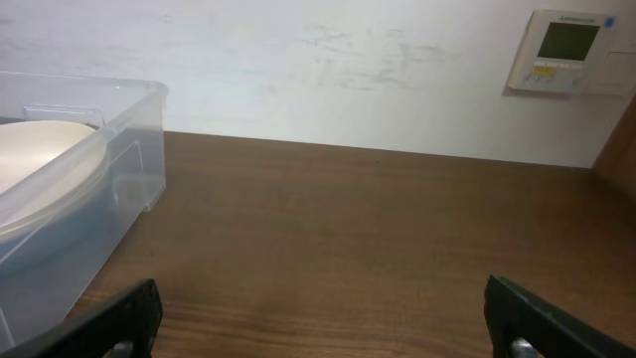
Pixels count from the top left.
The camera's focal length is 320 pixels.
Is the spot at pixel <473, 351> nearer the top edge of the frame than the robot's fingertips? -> No.
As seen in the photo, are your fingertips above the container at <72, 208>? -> No.
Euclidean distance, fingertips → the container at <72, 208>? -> The container at <72, 208> is 25.3 centimetres away.
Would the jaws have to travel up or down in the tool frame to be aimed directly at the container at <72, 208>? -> Move the gripper down.
